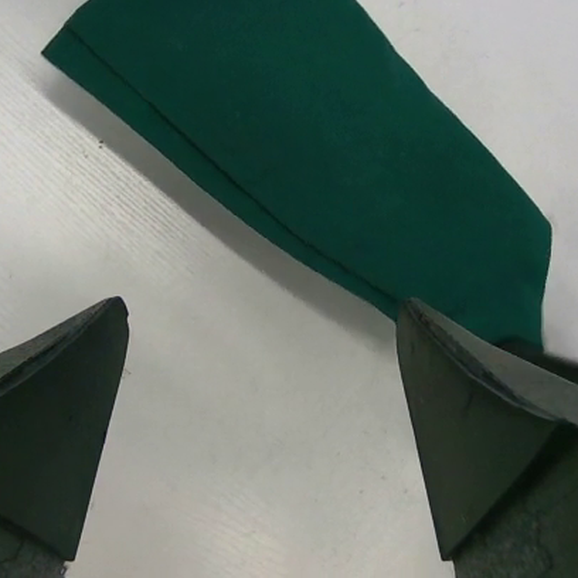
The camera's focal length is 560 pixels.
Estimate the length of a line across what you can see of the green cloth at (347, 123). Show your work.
Actual size ≈ 15.0 cm
Opposite edges: (258, 231), (402, 59)
Size in pixels = √((402 − 258)² + (231 − 59)²) = 224 px
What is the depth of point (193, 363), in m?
0.35
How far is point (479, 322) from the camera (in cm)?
37.0
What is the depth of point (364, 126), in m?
0.36
